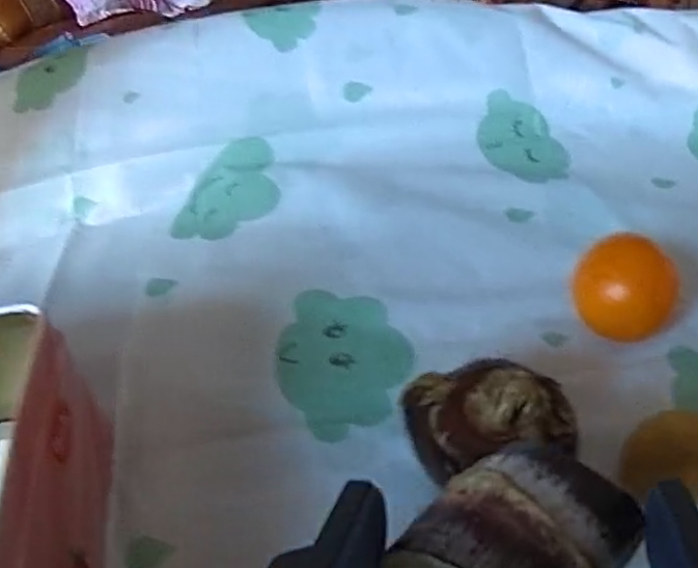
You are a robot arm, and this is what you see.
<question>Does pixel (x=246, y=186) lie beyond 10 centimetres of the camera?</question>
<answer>yes</answer>
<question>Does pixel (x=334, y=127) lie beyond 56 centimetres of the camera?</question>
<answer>no</answer>
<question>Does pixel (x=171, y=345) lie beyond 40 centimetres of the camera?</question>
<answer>no</answer>
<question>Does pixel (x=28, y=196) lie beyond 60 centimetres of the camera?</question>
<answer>no</answer>
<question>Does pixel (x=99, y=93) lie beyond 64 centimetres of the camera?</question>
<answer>no</answer>
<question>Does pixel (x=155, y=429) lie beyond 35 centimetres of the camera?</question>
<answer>no</answer>
